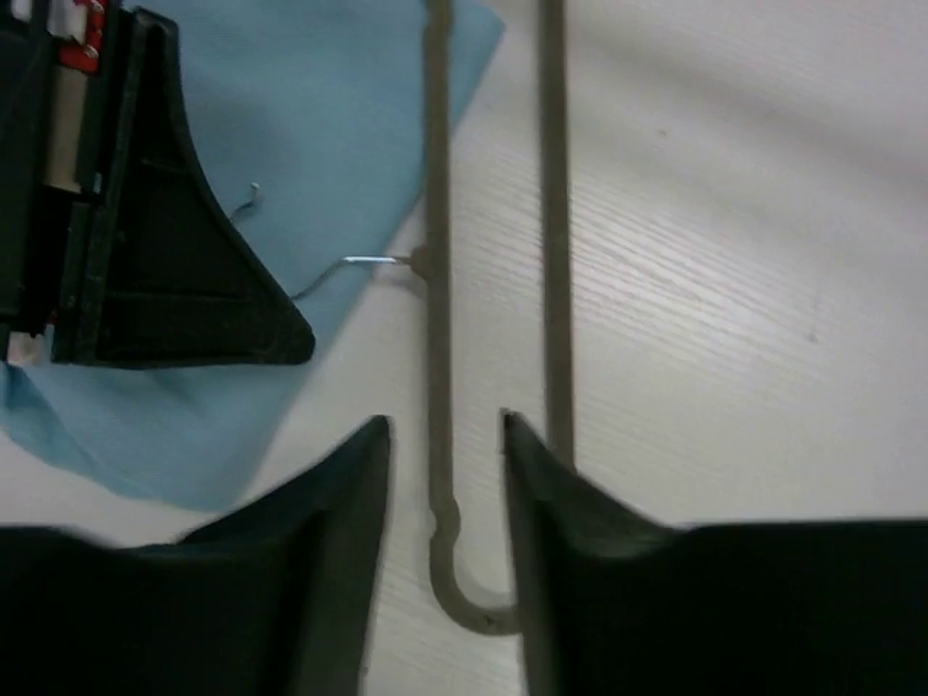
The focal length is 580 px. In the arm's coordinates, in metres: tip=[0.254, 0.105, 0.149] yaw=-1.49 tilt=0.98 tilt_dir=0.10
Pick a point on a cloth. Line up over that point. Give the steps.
Cloth: at (305, 87)
Spot straight below the gripper: (467, 421)
Offset right in the picture ≈ -0.073 m
Offset up in the picture ≈ 0.156 m
Picture right, in the arm's axes = (cos(yaw), sin(yaw)) = (cos(-1.49), sin(-1.49)) = (0.081, -0.997)
Picture up, in the arm's axes = (-sin(yaw), cos(yaw)) = (0.997, 0.081)
Move = offset right × picture right + offset up × picture up = -0.073 × (0.081, -0.997) + 0.156 × (0.997, 0.081) = (0.150, 0.085) m
New position = tip + move = (0.254, 0.105) + (0.150, 0.085) = (0.404, 0.190) m
Distance to move = √(0.150² + 0.085²) = 0.172 m
Lined up already (within 0.02 m)? 0.172 ≥ 0.02, so no
